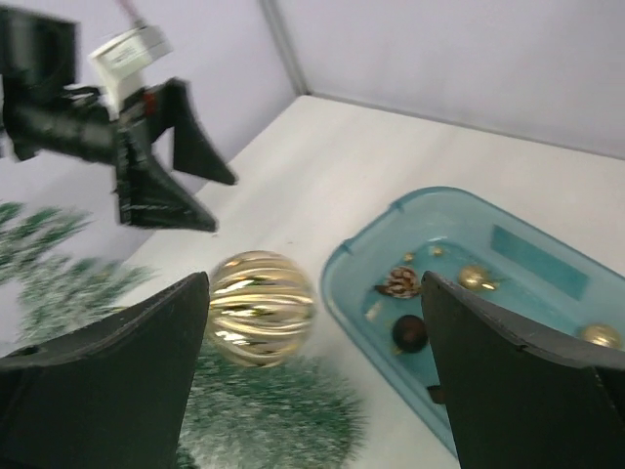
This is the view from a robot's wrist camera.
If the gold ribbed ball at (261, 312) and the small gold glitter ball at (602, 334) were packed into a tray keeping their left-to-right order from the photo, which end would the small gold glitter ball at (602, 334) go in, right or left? right
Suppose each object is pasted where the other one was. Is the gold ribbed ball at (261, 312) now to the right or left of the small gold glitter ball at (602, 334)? right
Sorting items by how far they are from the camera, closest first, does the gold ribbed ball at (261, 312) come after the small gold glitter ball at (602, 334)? no
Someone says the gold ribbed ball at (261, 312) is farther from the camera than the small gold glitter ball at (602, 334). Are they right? no
